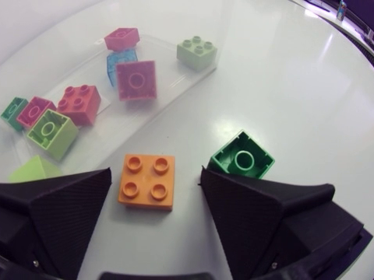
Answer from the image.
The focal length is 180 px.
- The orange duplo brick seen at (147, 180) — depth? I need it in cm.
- 9.9 centimeters.
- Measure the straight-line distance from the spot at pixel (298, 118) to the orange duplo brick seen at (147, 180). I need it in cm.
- 15.4 centimeters.
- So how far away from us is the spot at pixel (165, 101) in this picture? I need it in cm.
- 15.5 centimeters.
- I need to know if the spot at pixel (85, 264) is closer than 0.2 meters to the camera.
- Yes.
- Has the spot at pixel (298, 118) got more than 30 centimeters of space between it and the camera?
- No.
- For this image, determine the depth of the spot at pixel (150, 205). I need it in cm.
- 9.4 centimeters.
